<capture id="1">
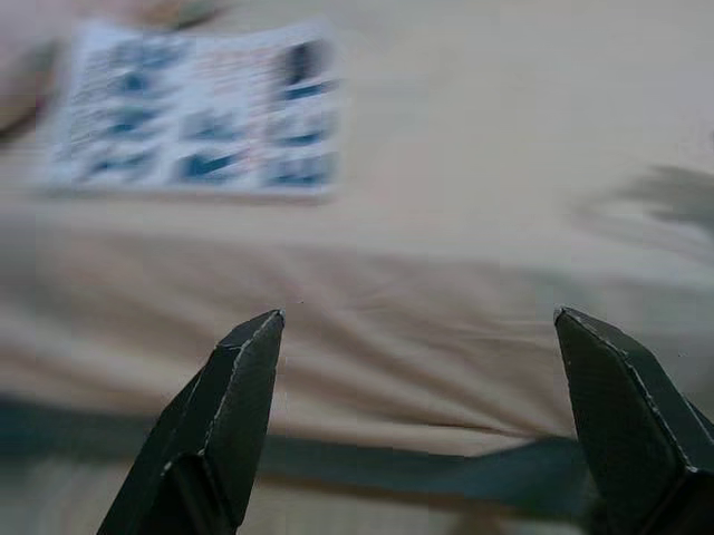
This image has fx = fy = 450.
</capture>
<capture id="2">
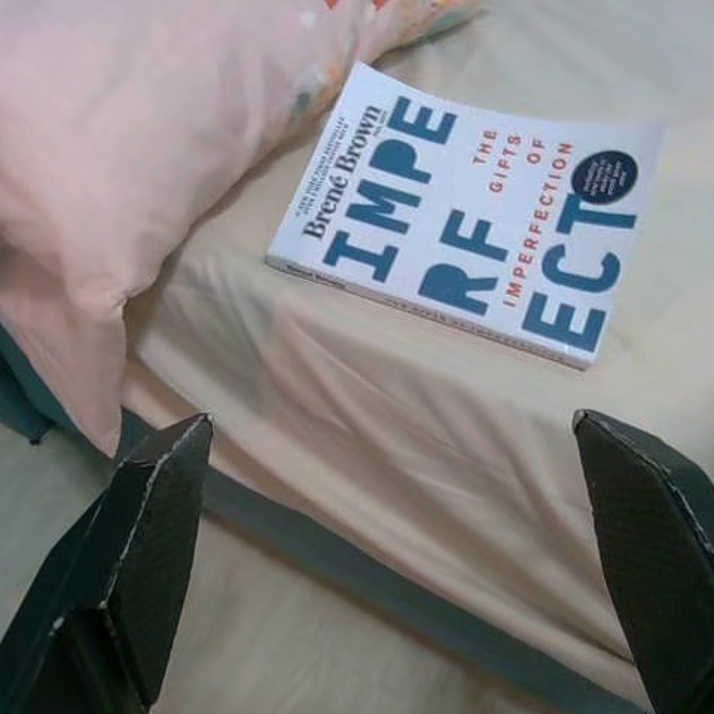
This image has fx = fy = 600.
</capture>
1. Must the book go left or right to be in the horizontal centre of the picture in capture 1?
Right
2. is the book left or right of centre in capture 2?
Right
